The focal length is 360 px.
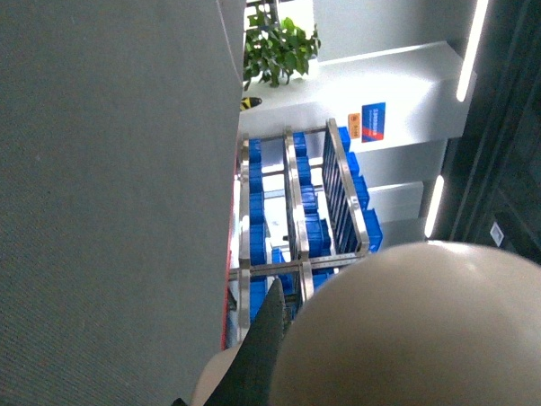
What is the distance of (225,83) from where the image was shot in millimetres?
1020

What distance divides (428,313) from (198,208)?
1.884 feet

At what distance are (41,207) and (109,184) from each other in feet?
0.311

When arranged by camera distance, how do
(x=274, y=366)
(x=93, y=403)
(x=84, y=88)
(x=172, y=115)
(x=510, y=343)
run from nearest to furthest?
(x=510, y=343) → (x=274, y=366) → (x=93, y=403) → (x=84, y=88) → (x=172, y=115)

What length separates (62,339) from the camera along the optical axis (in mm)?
248

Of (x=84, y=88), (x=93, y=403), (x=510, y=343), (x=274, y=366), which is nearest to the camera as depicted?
(x=510, y=343)

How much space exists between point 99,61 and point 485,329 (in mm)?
399

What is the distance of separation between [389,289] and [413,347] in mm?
13

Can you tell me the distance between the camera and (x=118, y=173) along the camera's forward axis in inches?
14.29

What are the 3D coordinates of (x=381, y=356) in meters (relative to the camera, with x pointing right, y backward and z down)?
(0.020, -0.064, 0.028)

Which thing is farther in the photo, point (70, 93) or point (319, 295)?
point (70, 93)

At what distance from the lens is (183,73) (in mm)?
656

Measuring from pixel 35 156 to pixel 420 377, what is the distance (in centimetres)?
27.6

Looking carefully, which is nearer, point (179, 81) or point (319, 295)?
point (319, 295)

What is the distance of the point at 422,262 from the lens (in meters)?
0.077

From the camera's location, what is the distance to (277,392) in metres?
0.076

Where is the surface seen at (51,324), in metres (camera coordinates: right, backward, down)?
(-0.146, -0.241, 0.082)

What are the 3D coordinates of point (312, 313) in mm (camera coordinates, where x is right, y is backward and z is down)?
(9, -80, 25)

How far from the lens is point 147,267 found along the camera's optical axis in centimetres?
39.3

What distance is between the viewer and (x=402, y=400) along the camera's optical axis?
0.059 meters

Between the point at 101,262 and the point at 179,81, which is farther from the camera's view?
the point at 179,81

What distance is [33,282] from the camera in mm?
233

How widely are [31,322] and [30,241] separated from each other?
51 mm
